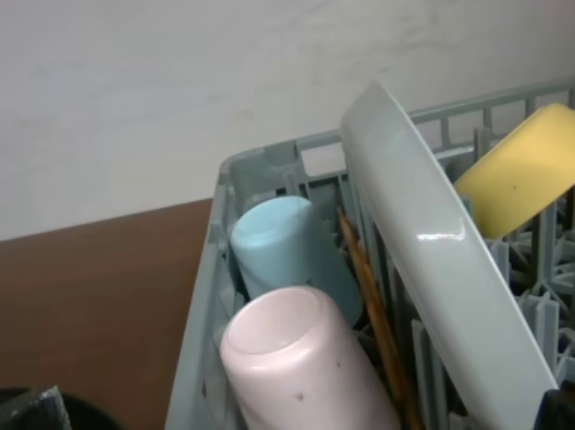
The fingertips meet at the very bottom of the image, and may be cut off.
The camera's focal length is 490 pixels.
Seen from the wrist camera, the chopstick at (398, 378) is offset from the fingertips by 5.6 cm right.
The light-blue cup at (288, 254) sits 29.7 cm from the camera.
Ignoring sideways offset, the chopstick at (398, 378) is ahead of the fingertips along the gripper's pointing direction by 14.7 cm.
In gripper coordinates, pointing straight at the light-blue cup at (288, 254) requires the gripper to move down.
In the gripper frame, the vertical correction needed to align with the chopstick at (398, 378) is 11.9 cm down.
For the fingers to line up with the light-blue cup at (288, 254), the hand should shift 0.7 cm left.
